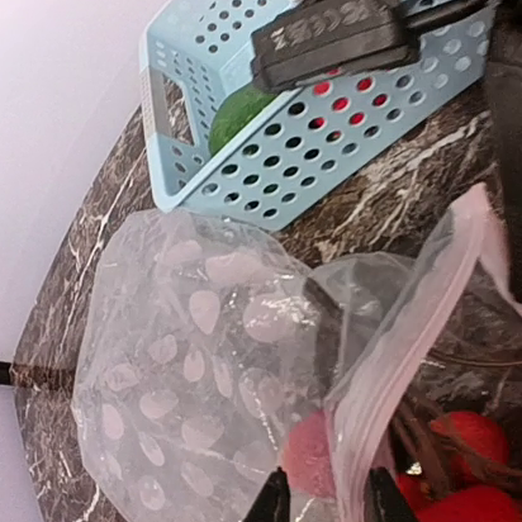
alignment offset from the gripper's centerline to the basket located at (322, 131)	0.1 centimetres to the left, 5.9 centimetres up
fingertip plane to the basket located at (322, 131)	14.6 centimetres
